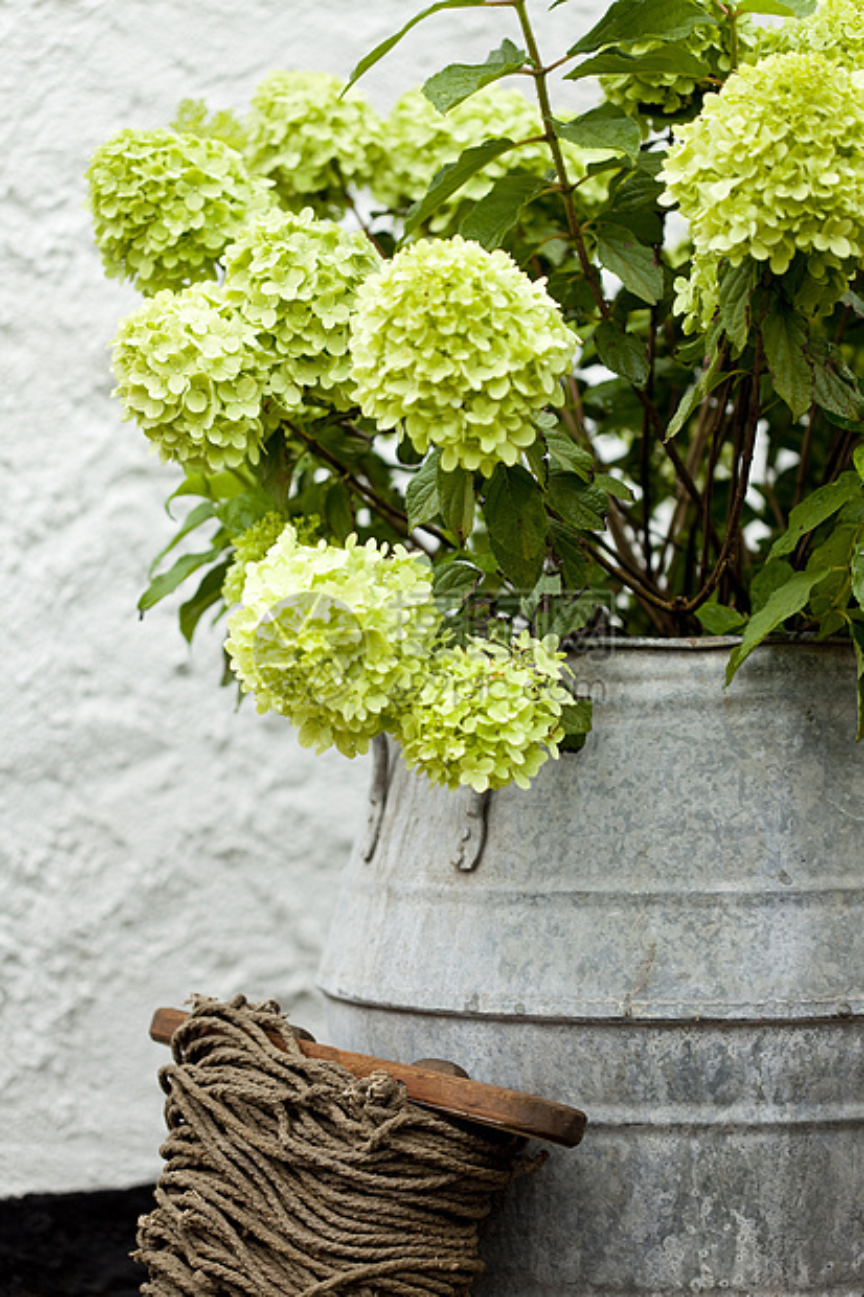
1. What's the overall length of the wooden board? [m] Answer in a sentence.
I'd say 0.233 m.
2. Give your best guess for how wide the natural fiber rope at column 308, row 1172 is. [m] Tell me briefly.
Around 0.172 m, I'd say.
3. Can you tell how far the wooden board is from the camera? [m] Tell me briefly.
Somewhere near 1.088 m.
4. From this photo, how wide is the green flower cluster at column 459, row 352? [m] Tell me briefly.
About 0.115 m across.
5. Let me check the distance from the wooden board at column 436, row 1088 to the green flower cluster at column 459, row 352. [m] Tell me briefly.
Roughly 0.389 m.
